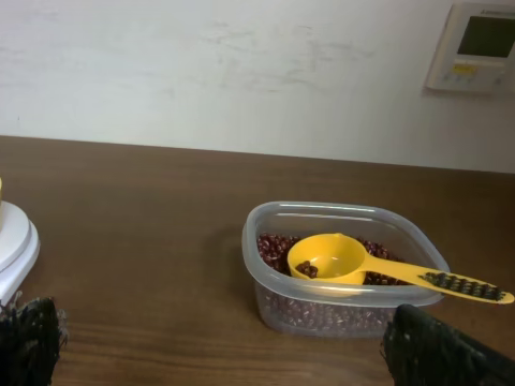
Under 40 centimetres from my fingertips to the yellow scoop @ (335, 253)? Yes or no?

yes

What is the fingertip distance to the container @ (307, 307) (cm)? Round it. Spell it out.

nineteen centimetres

